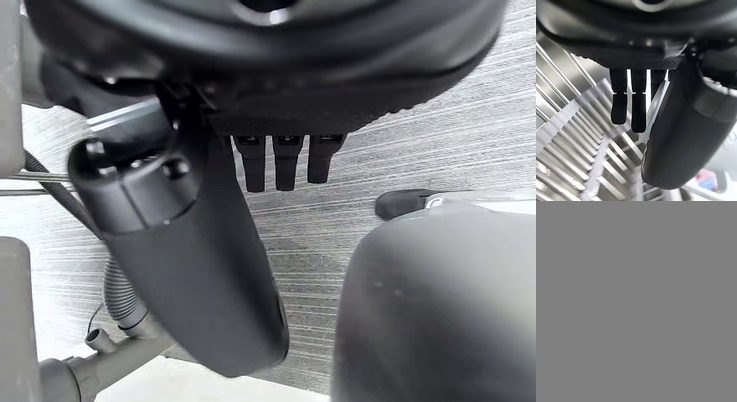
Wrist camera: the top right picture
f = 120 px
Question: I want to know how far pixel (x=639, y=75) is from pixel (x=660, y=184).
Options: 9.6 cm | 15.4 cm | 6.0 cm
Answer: 9.6 cm

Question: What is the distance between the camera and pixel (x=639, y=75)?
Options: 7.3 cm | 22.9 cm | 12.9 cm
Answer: 12.9 cm

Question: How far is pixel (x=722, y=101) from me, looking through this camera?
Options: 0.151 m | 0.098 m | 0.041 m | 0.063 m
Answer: 0.041 m

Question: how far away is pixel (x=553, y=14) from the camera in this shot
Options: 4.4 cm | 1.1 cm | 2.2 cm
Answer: 4.4 cm

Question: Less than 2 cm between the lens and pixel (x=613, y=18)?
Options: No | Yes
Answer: No

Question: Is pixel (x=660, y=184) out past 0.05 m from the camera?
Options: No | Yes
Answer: Yes

